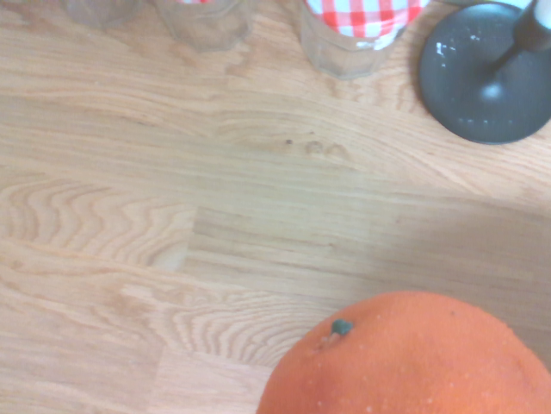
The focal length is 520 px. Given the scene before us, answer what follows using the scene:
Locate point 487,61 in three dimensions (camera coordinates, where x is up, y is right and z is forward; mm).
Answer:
(104, 151, 374)

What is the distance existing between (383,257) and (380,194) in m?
0.046

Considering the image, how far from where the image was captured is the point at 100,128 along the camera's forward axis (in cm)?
38.6

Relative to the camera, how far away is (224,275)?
14.84 inches

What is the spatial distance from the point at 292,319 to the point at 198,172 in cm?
12.7

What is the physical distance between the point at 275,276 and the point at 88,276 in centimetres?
13.5

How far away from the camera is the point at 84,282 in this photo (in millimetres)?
377

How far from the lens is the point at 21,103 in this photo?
15.26 inches

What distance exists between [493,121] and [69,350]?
0.343 m

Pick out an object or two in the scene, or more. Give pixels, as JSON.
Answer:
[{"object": "orange", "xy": [405, 362]}]

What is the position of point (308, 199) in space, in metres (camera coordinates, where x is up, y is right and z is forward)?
(0.006, 0.025, 0.381)

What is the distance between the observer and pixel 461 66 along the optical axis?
37.6 cm

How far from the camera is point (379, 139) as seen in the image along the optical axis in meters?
0.385

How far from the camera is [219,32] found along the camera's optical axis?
36.7 centimetres

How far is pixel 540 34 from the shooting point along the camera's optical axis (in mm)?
301
